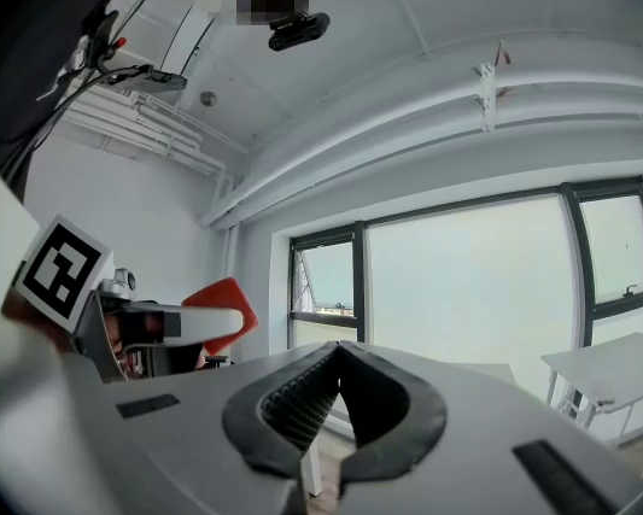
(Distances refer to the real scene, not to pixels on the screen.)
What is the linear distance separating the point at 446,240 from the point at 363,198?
0.682 m

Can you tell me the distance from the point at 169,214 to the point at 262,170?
5.341ft

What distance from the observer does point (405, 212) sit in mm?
1297

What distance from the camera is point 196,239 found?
2152mm

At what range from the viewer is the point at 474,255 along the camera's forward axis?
1.000 meters

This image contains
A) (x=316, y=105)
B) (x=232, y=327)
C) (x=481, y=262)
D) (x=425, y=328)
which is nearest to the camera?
(x=232, y=327)

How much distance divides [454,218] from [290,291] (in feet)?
5.563

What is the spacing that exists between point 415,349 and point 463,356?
353 mm

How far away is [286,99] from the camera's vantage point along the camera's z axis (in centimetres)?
163.3

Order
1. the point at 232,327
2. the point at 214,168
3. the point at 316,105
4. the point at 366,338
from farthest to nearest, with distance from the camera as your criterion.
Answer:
the point at 214,168 > the point at 316,105 > the point at 366,338 > the point at 232,327

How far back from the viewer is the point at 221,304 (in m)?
0.166

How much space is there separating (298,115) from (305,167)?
126.3 cm

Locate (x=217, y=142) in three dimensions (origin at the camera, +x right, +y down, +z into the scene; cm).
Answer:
(-155.6, -165.7, 223.9)

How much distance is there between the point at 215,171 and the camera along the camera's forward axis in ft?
7.145

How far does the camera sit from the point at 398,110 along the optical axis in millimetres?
640

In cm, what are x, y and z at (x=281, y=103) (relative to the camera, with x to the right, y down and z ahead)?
(-48.7, -174.3, 167.8)

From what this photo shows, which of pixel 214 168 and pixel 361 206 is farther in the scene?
pixel 214 168

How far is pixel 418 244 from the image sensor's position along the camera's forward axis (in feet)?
4.159

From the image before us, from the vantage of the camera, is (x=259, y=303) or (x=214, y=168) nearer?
(x=259, y=303)

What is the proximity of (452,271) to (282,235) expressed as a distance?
5.395ft

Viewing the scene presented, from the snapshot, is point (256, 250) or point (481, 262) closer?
point (481, 262)

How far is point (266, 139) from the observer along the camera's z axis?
2242mm

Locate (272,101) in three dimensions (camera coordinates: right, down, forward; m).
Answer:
(-0.615, -1.802, 1.707)
